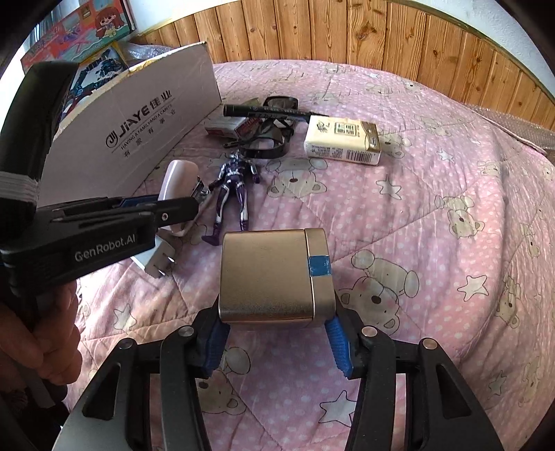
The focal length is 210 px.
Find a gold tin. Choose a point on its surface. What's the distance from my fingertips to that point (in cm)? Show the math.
Where the fingertips would meet: pixel (279, 293), depth ≈ 12.9 cm
Gold tin: pixel (271, 273), depth ≈ 9.9 cm
Ahead = object depth − fingertip depth = 9.9 − 12.9 = -3.0 cm
Right of the fingertips ≈ -0.4 cm
Down from the fingertips ≈ -1.8 cm
Total distance = √(ahead² + right² + down²) = √((-3.0)² + (-0.4)² + (-1.8)²) = 3.5 cm
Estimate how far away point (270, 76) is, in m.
0.357
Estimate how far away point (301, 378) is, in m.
0.112
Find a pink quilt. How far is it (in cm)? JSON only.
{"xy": [433, 193], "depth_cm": 17.3}
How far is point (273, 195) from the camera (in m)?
0.187
